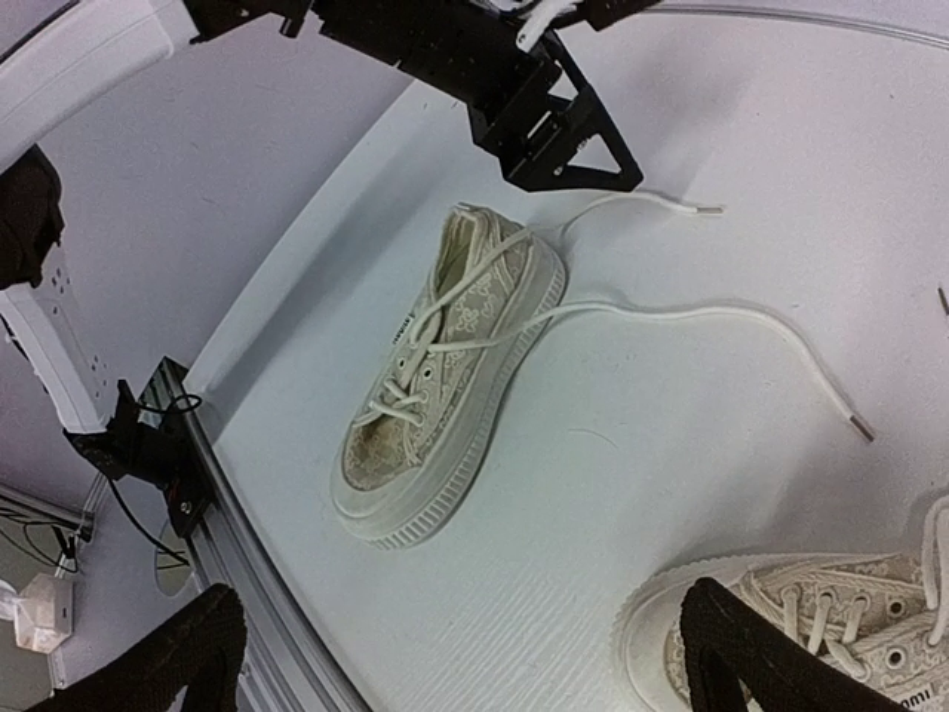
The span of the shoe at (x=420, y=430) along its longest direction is 23.4 cm.
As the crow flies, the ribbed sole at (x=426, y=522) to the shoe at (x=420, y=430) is 6.2 cm.
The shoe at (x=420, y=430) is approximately 8.2 cm in width.
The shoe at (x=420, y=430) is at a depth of 31.6 cm.
